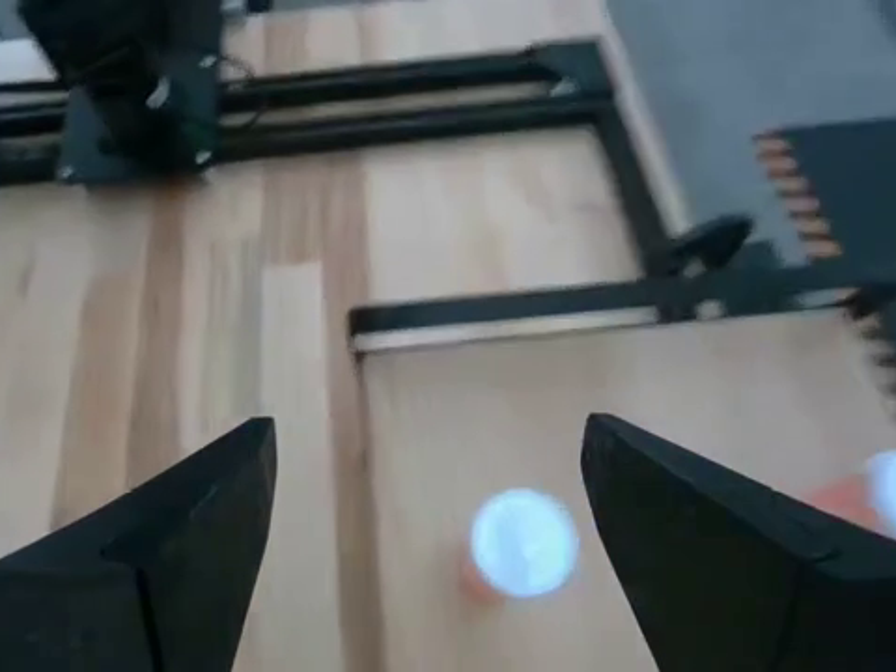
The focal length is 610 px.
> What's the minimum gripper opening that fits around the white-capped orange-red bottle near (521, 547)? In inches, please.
1.1 inches
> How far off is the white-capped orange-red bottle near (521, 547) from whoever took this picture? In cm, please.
15.1 centimetres
